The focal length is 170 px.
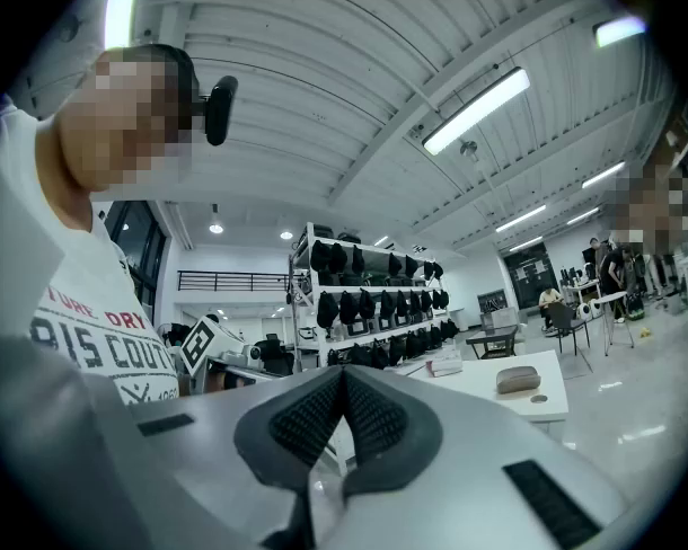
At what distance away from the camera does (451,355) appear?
87.4 cm

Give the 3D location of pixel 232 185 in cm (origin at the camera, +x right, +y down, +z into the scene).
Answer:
(-139.6, -113.1, 179.2)

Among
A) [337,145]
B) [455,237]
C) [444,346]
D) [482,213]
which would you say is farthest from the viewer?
[455,237]

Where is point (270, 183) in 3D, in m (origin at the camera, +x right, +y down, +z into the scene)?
(-0.919, -1.145, 1.887)

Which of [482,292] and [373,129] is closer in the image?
[373,129]

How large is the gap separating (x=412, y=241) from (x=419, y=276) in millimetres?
1134

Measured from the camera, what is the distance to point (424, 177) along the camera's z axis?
209.5cm

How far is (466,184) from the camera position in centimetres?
219.8

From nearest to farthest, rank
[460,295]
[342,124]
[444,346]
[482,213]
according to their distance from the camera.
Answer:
[342,124]
[444,346]
[482,213]
[460,295]

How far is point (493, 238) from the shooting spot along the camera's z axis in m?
3.956

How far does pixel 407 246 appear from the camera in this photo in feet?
10.011

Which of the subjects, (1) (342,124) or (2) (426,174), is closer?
(1) (342,124)

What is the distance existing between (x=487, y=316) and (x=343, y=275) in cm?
493.5

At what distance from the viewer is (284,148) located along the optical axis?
4.965ft

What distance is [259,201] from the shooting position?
82.47 inches

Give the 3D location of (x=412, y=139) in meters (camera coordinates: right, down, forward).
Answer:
(0.740, -1.499, 1.511)

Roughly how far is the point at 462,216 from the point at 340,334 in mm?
3603

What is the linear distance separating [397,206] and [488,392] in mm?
2773

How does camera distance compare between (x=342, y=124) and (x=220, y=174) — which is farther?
(x=220, y=174)

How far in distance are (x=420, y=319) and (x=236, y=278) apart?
5923mm

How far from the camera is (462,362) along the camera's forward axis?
2.863 feet

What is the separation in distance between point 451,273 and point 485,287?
1.182m

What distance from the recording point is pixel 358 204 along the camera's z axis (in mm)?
2532
